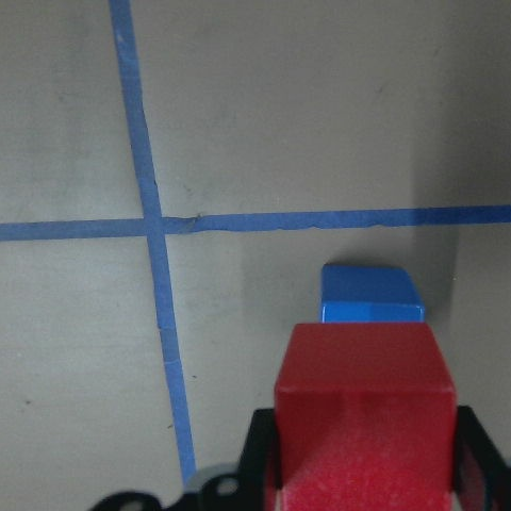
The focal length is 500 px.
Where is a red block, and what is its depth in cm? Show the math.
Location: (366, 404)
Edges: (276, 416), (455, 416)
Apparent span = 455 - 276 = 179 px
True span ≈ 5.0 cm
Distance = focal length · true span / apparent span = 500 · 5.0 / 179 = 14.0 cm
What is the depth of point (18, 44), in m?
0.239
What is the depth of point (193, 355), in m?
0.296
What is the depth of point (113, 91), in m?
0.247
